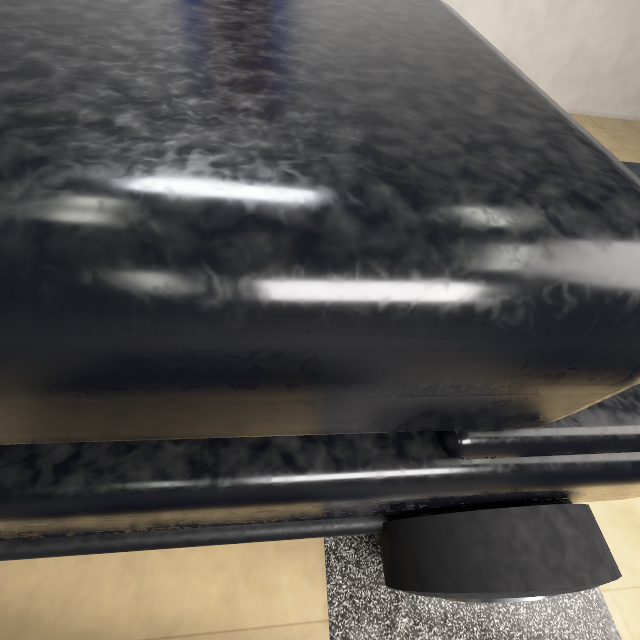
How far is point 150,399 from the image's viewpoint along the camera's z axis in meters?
0.39

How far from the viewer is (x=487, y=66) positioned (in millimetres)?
695

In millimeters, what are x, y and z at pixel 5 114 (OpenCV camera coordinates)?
(-362, -237, 375)

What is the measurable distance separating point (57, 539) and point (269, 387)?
114.9 cm

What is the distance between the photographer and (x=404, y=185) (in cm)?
38.7

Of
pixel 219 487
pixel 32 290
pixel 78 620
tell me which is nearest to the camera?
pixel 32 290

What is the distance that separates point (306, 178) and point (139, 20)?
56.3 cm

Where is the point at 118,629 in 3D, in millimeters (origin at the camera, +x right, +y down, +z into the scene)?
(-732, 1124, 1183)

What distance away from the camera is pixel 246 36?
0.63 metres

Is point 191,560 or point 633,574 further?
point 633,574

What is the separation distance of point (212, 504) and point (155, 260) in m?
0.56

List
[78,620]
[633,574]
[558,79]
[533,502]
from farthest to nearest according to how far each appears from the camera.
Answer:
1. [558,79]
2. [633,574]
3. [78,620]
4. [533,502]

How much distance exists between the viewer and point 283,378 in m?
0.39

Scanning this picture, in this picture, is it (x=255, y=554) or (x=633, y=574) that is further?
(x=633, y=574)

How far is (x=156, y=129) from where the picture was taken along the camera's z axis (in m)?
0.39

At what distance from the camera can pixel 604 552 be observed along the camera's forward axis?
0.91m

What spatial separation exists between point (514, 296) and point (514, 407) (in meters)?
0.22

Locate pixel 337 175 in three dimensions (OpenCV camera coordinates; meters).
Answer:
(0.021, -0.170, 0.383)

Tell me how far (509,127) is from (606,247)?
0.26 m

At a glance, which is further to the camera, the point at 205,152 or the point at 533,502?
the point at 533,502

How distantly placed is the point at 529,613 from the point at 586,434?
1.16m

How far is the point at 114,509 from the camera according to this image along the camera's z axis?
2.094 feet

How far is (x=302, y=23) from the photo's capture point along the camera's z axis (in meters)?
0.72
